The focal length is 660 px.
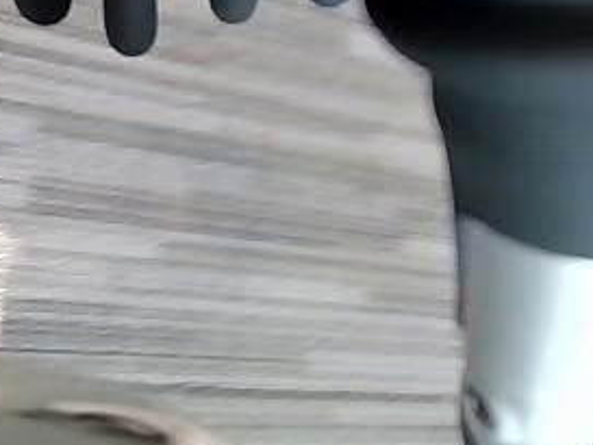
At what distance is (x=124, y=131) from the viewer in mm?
610

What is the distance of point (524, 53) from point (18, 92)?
57.7cm

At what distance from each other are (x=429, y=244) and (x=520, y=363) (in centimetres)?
73.6

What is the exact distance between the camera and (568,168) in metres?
0.07

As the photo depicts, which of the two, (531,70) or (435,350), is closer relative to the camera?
(531,70)

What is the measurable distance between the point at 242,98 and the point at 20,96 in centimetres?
23.2

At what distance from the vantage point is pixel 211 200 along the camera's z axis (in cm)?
66.1

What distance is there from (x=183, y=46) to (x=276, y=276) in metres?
0.26

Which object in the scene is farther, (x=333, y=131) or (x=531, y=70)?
(x=333, y=131)

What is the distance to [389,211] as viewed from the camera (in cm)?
78.8

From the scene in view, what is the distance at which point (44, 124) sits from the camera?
56.6 centimetres

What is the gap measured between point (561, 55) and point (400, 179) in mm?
758

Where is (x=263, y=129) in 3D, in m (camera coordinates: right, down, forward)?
(-0.035, -0.100, 0.698)

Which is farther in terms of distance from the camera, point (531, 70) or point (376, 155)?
point (376, 155)

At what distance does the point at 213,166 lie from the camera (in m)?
0.66

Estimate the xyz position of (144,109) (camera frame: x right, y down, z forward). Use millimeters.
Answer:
(-149, -111, 622)

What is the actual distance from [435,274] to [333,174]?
0.18 metres

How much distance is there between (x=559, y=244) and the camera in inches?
3.08

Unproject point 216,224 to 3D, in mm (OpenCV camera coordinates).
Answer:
(-82, 2, 663)

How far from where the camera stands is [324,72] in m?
0.75

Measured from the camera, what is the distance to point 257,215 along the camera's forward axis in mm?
690
